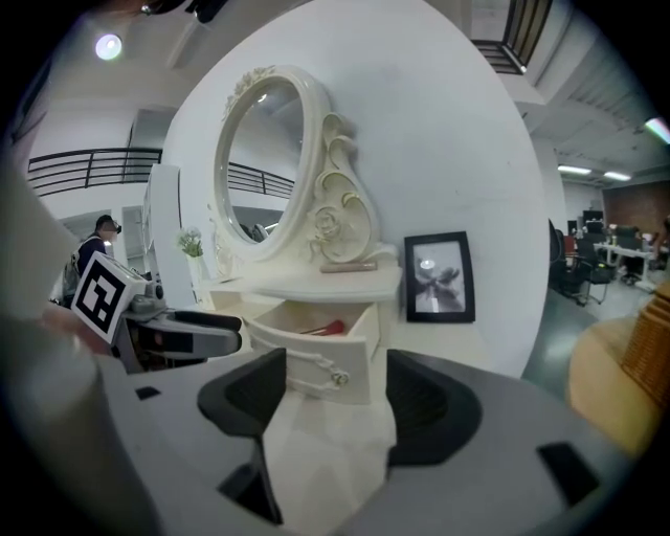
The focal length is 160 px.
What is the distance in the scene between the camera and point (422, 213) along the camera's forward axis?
0.26m

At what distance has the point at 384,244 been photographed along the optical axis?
282 millimetres

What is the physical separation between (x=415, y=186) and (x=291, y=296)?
28.1cm

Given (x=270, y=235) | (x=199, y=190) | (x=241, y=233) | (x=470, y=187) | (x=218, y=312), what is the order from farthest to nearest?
(x=199, y=190), (x=241, y=233), (x=218, y=312), (x=270, y=235), (x=470, y=187)

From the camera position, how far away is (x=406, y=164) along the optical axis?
0.819 feet

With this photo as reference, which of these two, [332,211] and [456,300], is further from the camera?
[332,211]

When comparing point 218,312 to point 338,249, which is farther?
point 218,312

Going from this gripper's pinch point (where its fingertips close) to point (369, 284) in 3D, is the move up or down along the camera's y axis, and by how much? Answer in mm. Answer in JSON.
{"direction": "up", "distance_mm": 33}

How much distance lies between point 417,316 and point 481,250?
0.531ft

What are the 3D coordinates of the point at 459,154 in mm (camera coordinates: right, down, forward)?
(218, -202, 201)

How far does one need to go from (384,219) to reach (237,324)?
1.012 feet

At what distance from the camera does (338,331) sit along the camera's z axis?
0.701ft

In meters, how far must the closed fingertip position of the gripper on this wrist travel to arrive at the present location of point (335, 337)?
0.01

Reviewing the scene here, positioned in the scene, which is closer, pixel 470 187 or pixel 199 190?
pixel 470 187

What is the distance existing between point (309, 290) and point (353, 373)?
11.8cm

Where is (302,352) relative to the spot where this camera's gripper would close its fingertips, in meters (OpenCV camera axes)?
(-0.021, 0.016, 0.012)

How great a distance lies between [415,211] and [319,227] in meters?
0.18

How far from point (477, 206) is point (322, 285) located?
0.29 m

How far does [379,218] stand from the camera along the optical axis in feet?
0.96

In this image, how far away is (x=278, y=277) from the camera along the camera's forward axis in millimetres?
361

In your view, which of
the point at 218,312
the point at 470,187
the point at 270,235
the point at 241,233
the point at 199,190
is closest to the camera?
the point at 470,187

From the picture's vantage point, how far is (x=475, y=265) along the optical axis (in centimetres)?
22.3

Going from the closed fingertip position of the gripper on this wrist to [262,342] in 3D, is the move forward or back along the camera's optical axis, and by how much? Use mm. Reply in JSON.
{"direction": "forward", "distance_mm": 25}

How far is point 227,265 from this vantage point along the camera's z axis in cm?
53.0

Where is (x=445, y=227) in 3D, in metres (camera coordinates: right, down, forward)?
(0.193, -0.072, 0.241)

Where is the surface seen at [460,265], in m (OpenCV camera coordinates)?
(0.201, -0.005, 0.218)

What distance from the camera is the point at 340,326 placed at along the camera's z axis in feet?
0.71
